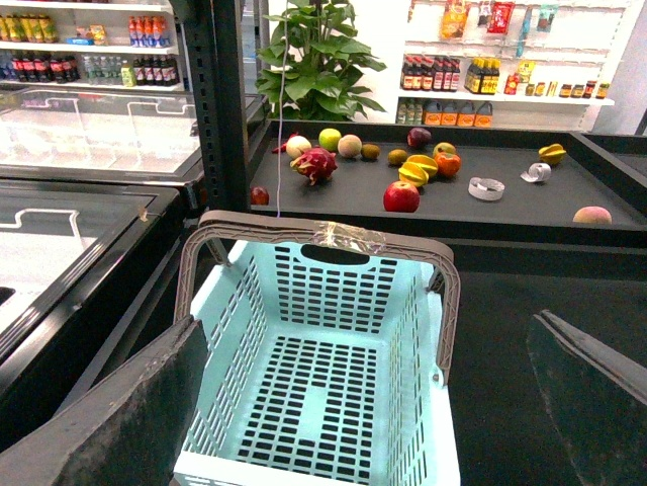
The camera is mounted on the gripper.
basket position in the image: (324, 376)
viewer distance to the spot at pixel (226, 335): 540 mm
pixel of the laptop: Not in view
